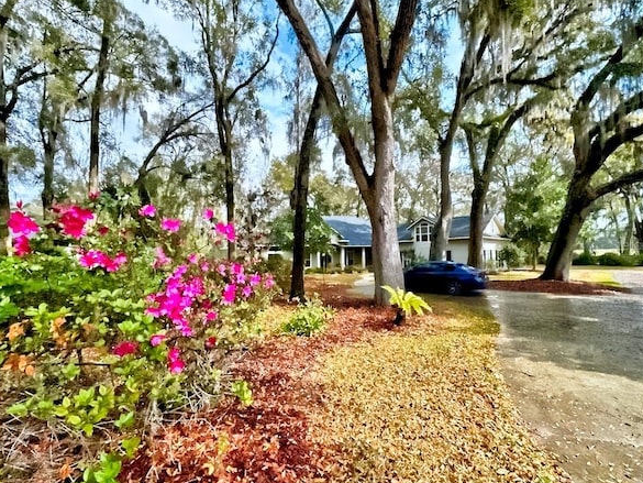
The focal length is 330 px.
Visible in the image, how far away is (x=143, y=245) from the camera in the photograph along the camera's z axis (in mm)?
2758

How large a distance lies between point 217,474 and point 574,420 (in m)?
3.06

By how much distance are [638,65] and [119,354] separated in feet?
41.1

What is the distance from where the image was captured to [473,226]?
1523cm

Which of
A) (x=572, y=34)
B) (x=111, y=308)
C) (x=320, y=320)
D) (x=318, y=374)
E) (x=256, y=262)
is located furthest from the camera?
(x=572, y=34)

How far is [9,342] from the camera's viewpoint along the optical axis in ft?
5.87

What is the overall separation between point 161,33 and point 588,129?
15313 mm

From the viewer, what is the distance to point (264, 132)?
48.2 ft

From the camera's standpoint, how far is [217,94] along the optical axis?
12.8 meters

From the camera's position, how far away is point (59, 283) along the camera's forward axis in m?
2.05

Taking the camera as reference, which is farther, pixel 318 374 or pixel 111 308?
pixel 318 374

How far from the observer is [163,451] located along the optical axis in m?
2.20

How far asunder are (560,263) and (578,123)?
520 cm

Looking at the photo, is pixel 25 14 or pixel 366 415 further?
pixel 25 14

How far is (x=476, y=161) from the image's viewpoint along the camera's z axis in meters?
15.3

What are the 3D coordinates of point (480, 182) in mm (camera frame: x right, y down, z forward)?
(7109, -2639, 14556)

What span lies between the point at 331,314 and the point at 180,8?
11.7 meters

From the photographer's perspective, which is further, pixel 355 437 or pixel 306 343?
pixel 306 343

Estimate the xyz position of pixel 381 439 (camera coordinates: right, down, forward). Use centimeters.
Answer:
(48, 158, 260)

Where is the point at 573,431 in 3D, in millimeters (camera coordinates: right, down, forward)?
(2144, 1620, 2757)

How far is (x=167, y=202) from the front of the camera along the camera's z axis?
1418 centimetres

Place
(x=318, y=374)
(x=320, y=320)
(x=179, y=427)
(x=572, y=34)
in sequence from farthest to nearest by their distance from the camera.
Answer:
(x=572, y=34) → (x=320, y=320) → (x=318, y=374) → (x=179, y=427)

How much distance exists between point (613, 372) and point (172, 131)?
607 inches
